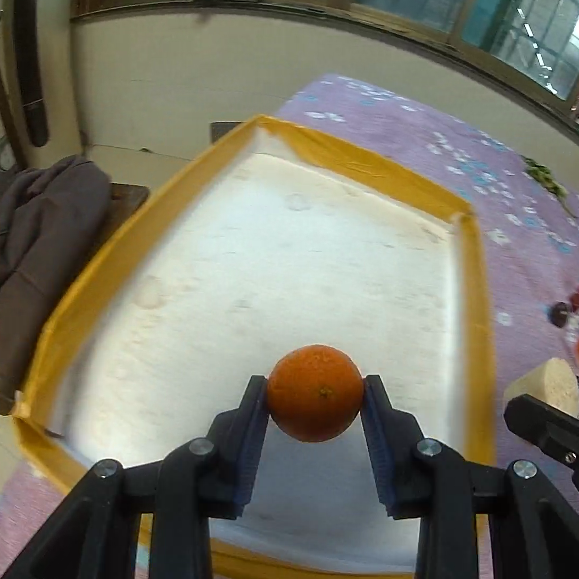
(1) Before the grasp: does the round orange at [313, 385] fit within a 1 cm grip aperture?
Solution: no
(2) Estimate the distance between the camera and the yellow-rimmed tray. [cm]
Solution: approx. 24.7 cm
